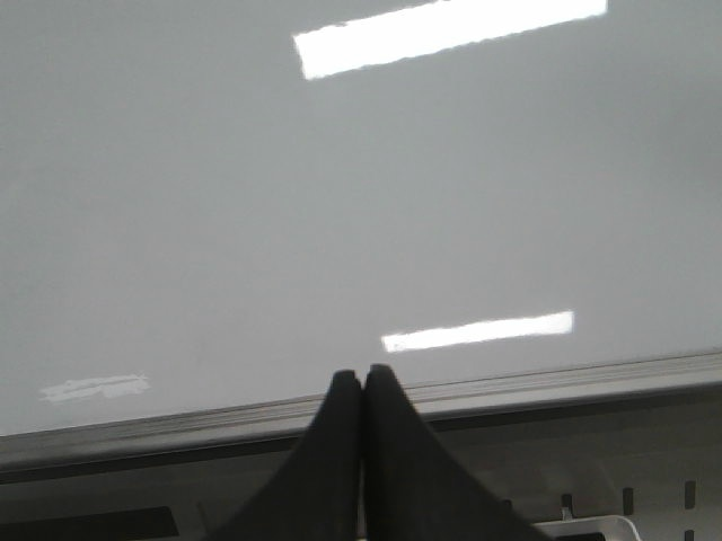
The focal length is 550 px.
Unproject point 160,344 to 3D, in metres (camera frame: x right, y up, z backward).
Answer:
(-0.127, -0.053, -0.344)

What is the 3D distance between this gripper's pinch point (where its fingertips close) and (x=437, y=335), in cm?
20.8

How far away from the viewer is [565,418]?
316 mm

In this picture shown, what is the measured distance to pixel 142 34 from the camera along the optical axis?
0.389 meters

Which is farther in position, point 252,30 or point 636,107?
point 252,30

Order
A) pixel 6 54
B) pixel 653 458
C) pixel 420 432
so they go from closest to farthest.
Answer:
pixel 420 432 → pixel 653 458 → pixel 6 54

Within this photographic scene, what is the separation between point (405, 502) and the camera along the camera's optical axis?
69 mm

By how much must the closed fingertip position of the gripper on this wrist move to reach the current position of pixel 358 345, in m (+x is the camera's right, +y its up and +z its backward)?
(-0.005, -0.020, -0.209)

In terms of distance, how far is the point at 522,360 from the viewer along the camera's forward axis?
31.1cm

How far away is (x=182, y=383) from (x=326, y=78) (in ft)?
0.698

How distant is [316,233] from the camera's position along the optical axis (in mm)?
343

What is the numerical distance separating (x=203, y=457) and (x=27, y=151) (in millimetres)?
242

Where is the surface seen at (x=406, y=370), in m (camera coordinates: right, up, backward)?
(0.024, -0.065, -0.320)

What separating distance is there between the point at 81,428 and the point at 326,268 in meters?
0.179

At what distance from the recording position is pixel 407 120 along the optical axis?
0.346 meters

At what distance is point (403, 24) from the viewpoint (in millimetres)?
357

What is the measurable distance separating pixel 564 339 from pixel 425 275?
3.35 inches

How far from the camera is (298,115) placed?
1.174 ft

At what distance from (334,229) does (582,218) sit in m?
0.146

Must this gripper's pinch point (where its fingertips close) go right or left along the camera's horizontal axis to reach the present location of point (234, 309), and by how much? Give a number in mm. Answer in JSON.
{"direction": "left", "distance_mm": 82}

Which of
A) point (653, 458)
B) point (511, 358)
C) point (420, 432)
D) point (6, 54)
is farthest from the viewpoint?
point (6, 54)

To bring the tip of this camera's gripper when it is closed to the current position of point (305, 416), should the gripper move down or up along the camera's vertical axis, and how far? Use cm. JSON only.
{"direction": "down", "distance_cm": 5.9}

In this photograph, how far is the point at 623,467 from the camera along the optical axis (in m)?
0.361

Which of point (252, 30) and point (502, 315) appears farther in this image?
point (252, 30)

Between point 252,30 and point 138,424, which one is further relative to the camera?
point 252,30

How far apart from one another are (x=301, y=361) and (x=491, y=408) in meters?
0.112

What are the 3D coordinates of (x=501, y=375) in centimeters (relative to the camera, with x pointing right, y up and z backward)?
(7.6, -6.6, -31.2)
